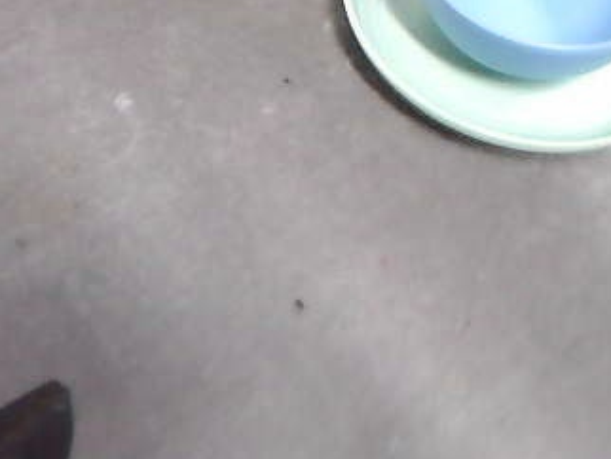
(1) Would a gripper entering from the left border of the photo reach the plate at pixel (610, 107) sooner than one entering from the right border?
Options: no | yes
Solution: no
(2) If the centre marker had to be moved to sit on the plate at pixel (610, 107), should the marker go left or right?
Options: right | left
Solution: right
